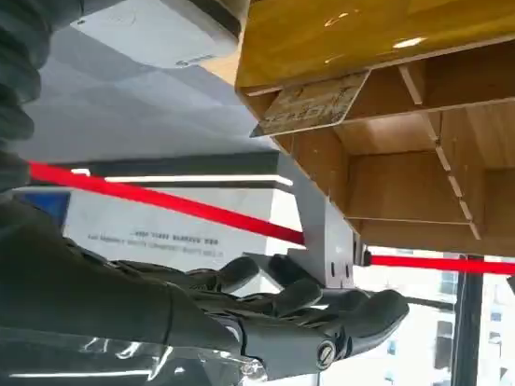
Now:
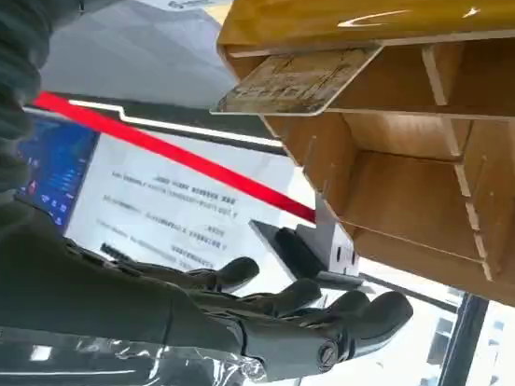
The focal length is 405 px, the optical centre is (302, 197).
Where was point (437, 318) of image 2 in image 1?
[436, 322]
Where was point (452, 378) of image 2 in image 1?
[462, 377]
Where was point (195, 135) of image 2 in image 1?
[172, 184]
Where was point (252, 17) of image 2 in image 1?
[261, 63]
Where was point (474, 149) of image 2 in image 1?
[447, 133]
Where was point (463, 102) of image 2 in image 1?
[435, 99]
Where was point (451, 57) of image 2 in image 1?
[420, 71]
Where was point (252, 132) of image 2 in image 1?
[224, 171]
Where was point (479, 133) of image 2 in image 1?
[447, 122]
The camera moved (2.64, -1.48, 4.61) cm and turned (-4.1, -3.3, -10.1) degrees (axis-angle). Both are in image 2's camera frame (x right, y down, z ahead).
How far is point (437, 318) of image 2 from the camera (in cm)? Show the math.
In image 1: (436, 322)
Lens distortion: small
With the camera's turn undone = (436, 322) rotated by (4.1, 3.3, 10.1) degrees = (437, 316)
Shift in y = 316 - 318 = -2 px, too small to triangulate
Depth by eye ≈ 348.9 cm
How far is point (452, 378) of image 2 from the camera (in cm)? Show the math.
In image 1: (462, 377)
Lens distortion: small
With the camera's turn undone = (462, 377) rotated by (4.1, 3.3, 10.1) degrees = (452, 374)
Shift in y = 374 - 378 = -4 px, too small to triangulate
Depth by eye ≈ 313.5 cm
